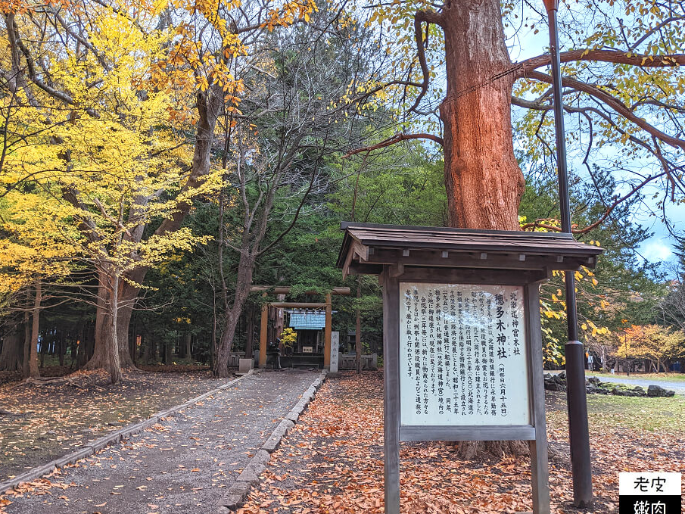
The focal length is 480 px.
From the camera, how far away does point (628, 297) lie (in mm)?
18756

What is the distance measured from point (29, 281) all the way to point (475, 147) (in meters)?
14.4

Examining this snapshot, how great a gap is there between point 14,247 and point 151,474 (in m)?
9.80

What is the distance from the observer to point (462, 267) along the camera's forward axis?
162 inches

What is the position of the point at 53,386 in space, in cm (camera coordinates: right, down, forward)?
(-872, 390, 1421)

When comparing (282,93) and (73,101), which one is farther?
(282,93)

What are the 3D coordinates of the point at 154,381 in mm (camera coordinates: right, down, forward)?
(-6237, 4148, 15720)

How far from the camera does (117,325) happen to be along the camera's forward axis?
18314mm

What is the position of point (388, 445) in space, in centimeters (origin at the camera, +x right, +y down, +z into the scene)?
(37, 152, 384)

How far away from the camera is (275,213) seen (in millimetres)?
20189

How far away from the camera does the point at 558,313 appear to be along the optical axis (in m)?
8.29

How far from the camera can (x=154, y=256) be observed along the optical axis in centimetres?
1451

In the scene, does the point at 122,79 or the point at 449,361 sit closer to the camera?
the point at 449,361

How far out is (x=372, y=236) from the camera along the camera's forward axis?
3.80m

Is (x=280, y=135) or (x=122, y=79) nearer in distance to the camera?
(x=122, y=79)

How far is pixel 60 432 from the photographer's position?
26.7 feet

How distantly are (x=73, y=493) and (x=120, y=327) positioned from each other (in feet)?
46.7

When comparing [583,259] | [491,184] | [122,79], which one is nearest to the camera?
[583,259]

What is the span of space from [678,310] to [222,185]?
102 ft

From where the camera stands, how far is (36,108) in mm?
11088

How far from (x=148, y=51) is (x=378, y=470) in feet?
41.1

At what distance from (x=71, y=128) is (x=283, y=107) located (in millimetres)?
6037

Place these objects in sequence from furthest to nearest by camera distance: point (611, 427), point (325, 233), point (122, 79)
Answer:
point (325, 233), point (122, 79), point (611, 427)
